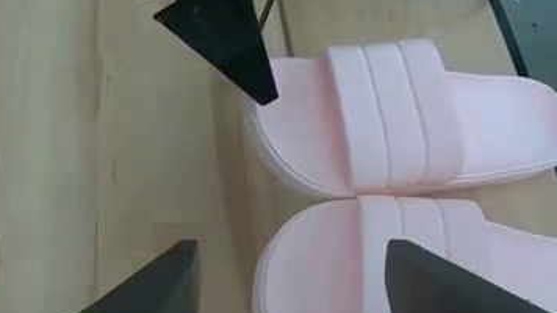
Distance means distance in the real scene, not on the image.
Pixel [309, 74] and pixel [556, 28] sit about 201 centimetres from each other.
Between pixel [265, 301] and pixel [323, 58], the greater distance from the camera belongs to pixel [323, 58].
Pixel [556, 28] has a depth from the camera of 199 centimetres.
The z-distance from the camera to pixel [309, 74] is 33 centimetres.
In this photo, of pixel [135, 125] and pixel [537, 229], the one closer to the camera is pixel [537, 229].
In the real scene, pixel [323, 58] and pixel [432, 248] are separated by 14 centimetres, point to point.
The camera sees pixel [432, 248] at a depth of 27 centimetres.
